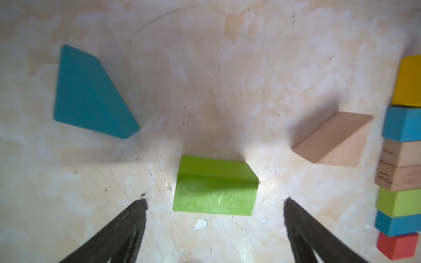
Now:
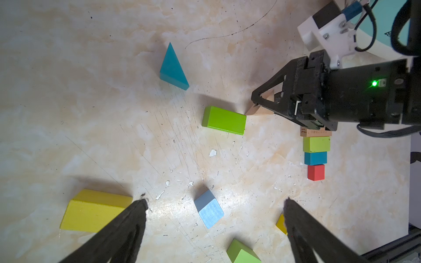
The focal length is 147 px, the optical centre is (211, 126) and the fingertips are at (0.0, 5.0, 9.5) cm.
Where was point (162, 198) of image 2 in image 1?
out of view
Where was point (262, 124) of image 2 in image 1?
[296, 171]
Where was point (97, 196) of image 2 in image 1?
out of view
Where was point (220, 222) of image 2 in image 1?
out of view
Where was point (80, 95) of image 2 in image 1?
out of view
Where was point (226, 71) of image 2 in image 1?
[222, 80]
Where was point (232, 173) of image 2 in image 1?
[236, 249]
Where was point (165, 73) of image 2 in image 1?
[65, 121]
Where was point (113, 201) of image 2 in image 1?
out of view
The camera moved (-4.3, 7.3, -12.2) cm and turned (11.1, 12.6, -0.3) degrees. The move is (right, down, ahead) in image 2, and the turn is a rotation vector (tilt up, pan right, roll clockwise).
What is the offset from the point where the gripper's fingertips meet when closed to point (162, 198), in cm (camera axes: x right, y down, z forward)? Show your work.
Same point in image 1: out of view, so can't triangulate
Depth by eye ≈ 21.4 cm
Right of the camera ≈ -7.1 cm
Down from the camera ≈ 9.9 cm
From the fingertips = (right, down, depth) - fingertips = (-7.1, 9.9, 21.4) - (0.0, 5.0, 9.5) = (-7.1, 4.9, 11.9) cm
Between the fingers? no
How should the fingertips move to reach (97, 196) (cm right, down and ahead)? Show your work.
Same point in image 1: out of view, so can't triangulate
Depth by eye ≈ 17.6 cm
Right of the camera ≈ -13.7 cm
Down from the camera ≈ 7.9 cm
From the fingertips = (right, down, depth) - fingertips = (-13.7, 7.9, 17.6) - (0.0, 5.0, 9.5) = (-13.7, 2.9, 8.1) cm
Between the fingers? no
